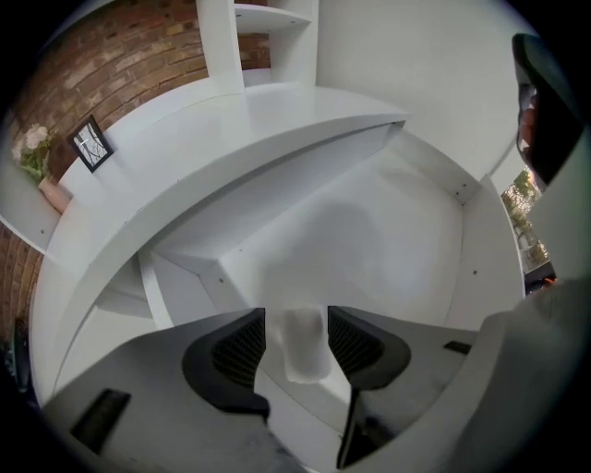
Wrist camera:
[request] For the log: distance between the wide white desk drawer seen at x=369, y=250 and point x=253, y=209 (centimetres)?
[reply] 15.7 centimetres
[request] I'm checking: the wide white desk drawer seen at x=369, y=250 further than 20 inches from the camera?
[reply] no
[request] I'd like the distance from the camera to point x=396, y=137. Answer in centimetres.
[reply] 28.2 centimetres
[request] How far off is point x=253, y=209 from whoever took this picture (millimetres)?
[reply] 148 millimetres
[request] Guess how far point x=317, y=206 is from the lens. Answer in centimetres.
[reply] 20.7 centimetres
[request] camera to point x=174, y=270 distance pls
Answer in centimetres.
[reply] 11.2 centimetres
